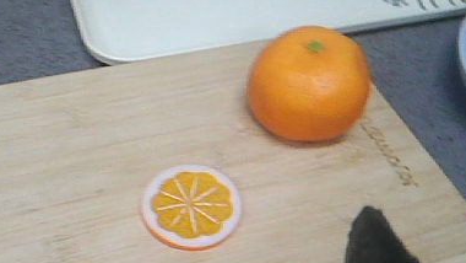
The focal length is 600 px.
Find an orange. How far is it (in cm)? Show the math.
Pixel: (308, 87)
Endpoints: (248, 83), (369, 83)
Apparent span = 369 - 248 = 121 px
Physical span ≈ 7.2 cm
Depth = focal length · physical span / apparent span = 600 · 7.2 / 121 = 35.7 cm
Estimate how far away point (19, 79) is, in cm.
42.7
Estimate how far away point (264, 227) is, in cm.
33.8
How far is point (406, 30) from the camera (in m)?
0.490
